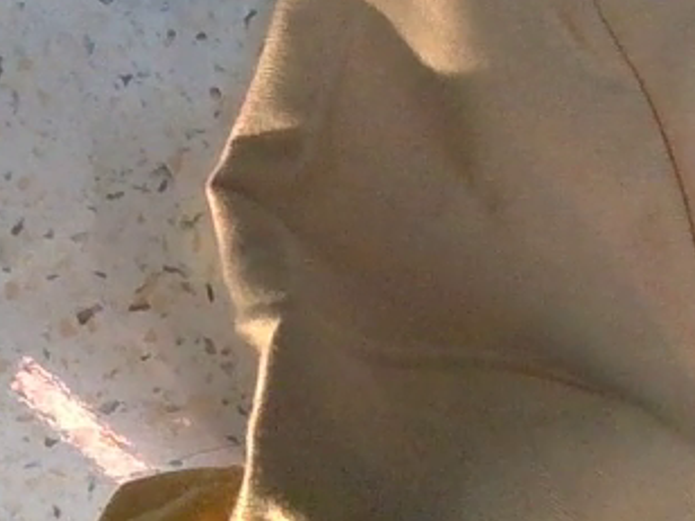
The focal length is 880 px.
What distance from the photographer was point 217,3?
5.32 inches

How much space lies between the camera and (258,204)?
0.470 ft

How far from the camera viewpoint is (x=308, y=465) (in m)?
0.11

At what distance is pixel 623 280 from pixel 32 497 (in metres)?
0.11

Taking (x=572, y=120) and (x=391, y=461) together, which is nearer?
(x=391, y=461)

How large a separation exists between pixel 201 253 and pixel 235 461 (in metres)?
0.04

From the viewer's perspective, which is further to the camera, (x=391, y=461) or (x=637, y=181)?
(x=637, y=181)

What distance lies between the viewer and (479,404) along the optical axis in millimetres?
152

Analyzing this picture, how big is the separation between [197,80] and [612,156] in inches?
2.78

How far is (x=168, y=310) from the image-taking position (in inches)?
5.85

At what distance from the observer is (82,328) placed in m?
0.15

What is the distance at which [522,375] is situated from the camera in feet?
0.52

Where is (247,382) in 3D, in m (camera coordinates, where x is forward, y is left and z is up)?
(0.154, 0.018, -0.022)

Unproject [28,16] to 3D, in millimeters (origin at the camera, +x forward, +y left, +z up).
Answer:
(133, 48, 37)

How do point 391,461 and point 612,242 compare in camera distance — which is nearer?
point 391,461

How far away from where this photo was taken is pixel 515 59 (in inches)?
5.63

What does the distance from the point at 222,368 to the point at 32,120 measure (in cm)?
5.1

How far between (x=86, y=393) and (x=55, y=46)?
0.06m

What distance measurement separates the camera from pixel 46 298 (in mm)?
146

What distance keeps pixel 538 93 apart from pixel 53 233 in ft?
0.27

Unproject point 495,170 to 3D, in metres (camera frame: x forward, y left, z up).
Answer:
(0.149, -0.025, 0.015)
